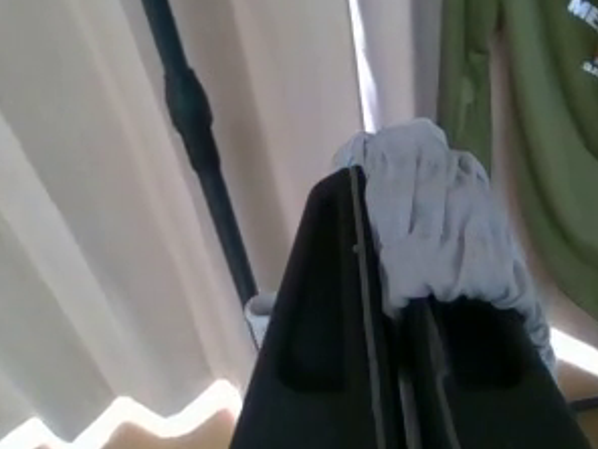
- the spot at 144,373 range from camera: 1164 mm.
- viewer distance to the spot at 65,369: 1196 mm.
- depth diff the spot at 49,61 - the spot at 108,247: -194 mm.
